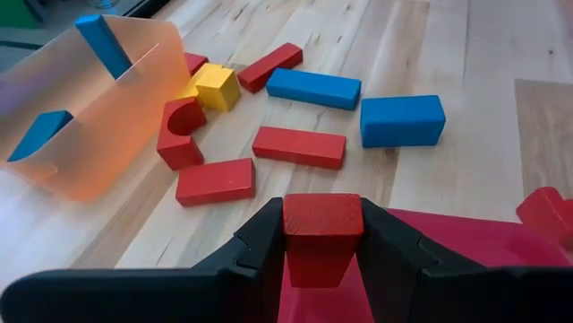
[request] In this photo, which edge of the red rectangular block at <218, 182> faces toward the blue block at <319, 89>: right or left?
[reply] right
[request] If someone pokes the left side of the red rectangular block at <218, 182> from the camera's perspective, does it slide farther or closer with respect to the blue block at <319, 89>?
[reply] closer
